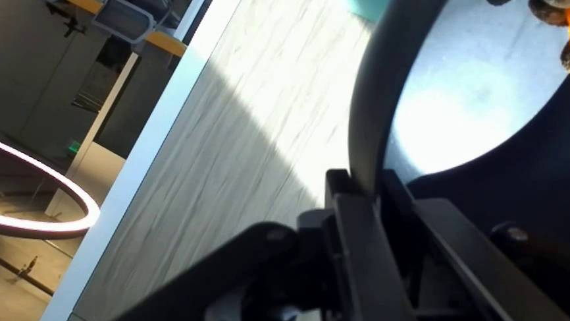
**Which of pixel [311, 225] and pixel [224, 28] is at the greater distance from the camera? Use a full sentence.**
Comparing how far pixel [311, 225] and pixel [224, 28] are from the camera, the farther is pixel [224, 28].

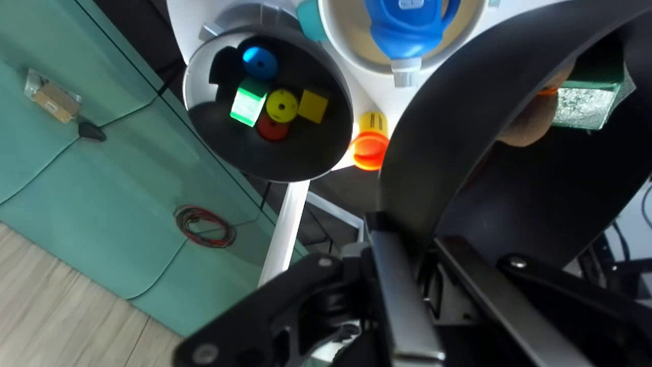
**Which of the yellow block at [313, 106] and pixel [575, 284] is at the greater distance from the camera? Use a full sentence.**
Comparing how far the yellow block at [313, 106] and pixel [575, 284] are from the camera, the farther is the yellow block at [313, 106].

